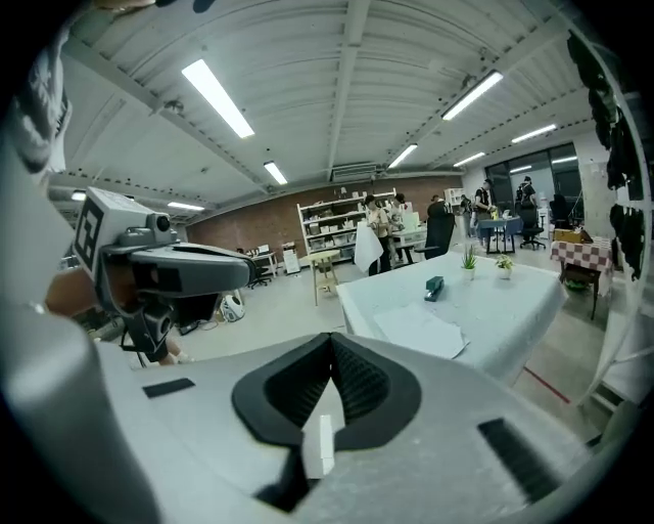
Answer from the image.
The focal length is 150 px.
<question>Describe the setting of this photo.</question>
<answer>It is a large, open indoor workspace with a pale floor and a white ceiling fitted with long lights.</answer>
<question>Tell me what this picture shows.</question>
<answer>A wide fisheye view looks past a gripper's dark jaws into a busy room, with a cloth-covered table nearby and people standing among furniture in the background.</answer>
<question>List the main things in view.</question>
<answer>A gripper, another robotic device, a covered table with two small plants, shelves, chairs, ceiling lights and several people are in view.</answer>
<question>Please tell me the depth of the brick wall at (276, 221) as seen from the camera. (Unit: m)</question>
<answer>4.68 m.</answer>
